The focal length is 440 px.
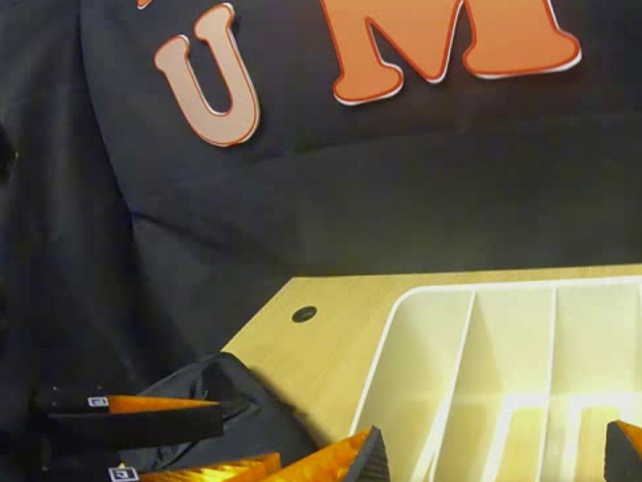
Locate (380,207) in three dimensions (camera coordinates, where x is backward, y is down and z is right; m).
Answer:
(-0.676, -0.061, 0.094)

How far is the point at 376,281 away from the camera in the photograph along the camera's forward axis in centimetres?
80.2

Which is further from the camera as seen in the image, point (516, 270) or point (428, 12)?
point (516, 270)

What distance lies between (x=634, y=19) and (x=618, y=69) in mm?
73

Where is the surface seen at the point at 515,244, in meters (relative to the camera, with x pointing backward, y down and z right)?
(-0.575, 0.004, 0.283)

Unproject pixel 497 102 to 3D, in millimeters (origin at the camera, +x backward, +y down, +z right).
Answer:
(-463, -197, 202)

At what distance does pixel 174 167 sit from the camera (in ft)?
3.07

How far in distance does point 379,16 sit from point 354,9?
0.133ft

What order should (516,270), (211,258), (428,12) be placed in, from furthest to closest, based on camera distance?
(211,258), (516,270), (428,12)

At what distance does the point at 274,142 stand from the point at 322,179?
11.6 centimetres

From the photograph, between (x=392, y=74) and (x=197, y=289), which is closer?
(x=392, y=74)

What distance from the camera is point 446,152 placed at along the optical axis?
549 millimetres

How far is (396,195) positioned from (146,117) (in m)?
0.64

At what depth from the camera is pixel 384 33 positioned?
496mm

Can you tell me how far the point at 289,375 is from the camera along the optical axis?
67.2cm

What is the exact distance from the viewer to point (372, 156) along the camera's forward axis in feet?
2.05

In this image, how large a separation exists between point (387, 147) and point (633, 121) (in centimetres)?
33.9

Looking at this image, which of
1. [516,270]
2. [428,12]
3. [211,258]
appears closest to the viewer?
[428,12]

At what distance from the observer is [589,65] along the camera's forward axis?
36.9 centimetres

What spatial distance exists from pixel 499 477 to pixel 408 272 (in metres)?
0.45

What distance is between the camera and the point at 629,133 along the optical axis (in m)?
0.38

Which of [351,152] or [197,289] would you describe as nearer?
[351,152]

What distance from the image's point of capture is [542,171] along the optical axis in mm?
481
